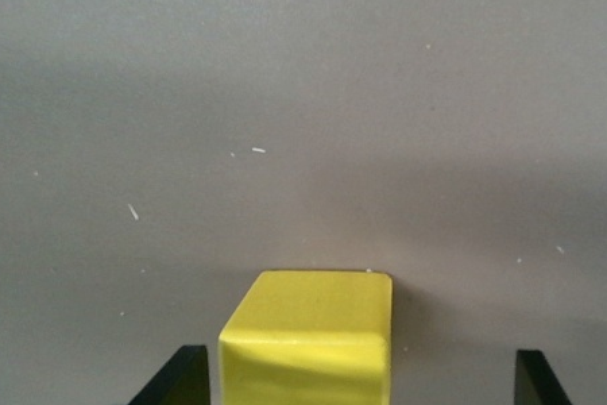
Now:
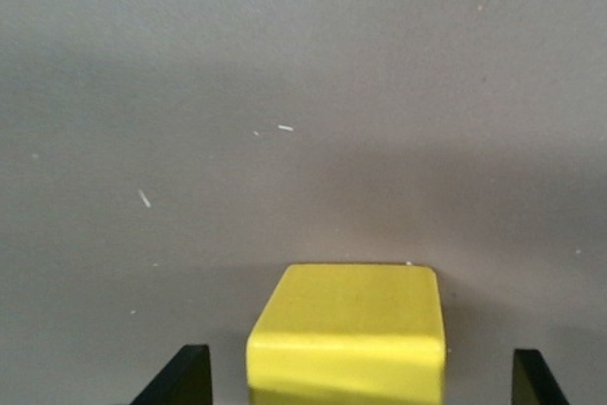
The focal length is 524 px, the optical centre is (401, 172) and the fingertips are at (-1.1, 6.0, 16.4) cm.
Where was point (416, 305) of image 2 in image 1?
[368, 307]
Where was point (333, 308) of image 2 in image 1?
[296, 309]
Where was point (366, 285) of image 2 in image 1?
[327, 289]
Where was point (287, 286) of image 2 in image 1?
[258, 290]
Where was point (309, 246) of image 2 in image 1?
[279, 255]
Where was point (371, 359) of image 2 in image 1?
[325, 352]
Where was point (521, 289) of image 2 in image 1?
[468, 293]
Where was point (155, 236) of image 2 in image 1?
[143, 246]
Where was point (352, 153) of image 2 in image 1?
[318, 172]
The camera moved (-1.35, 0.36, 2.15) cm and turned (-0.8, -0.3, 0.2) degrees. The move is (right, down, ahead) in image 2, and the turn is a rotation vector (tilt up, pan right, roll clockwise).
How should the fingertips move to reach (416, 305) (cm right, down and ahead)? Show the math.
Match in image 1: (368, 307)
Lens distortion: small
With the camera's turn undone = (368, 307) rotated by (0.8, 0.3, -0.2) degrees = (371, 299)
Parallax in x = 371 - 416 = -45 px
Pixels from centre = 371 - 401 = -30 px
Depth = (focal length · move right - pixels from centre · move ahead) / parallax = (524 · (-1.35) - (-30) · 2.15) / (-45) = (-707.4 - (-64.5)) / (-45) = -642.9 / (-45) = 14.3 cm
Right of the camera = (x - centre x) · depth / focal length = (416 - 401) · 14.3 / 524 = 0.4 cm
Down from the camera = (y - centre y) · depth / focal length = (305 - 172) · 14.3 / 524 = 3.6 cm
From the fingertips = (right, down, depth) - fingertips = (0.4, 3.6, 14.3) - (-1.1, 6.0, 16.4) = (1.5, -2.4, -2.1) cm
Between the fingers? no
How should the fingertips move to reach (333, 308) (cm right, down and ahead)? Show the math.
Match in image 1: (296, 309)
Lens distortion: small
With the camera's turn undone = (296, 309) rotated by (0.8, 0.3, -0.2) degrees = (300, 301)
Parallax in x = 300 - 333 = -33 px
Pixels from centre = 300 - 401 = -101 px
Depth = (focal length · move right - pixels from centre · move ahead) / parallax = (524 · (-1.35) - (-101) · 2.15) / (-33) = (-707.4 - (-217.15)) / (-33) = -490.25 / (-33) = 14.9 cm
Right of the camera = (x - centre x) · depth / focal length = (333 - 401) · 14.9 / 524 = -1.9 cm
Down from the camera = (y - centre y) · depth / focal length = (308 - 172) · 14.9 / 524 = 3.9 cm
From the fingertips = (right, down, depth) - fingertips = (-1.9, 3.9, 14.9) - (-1.1, 6.0, 16.4) = (-0.8, -2.1, -1.5) cm
Between the fingers? no
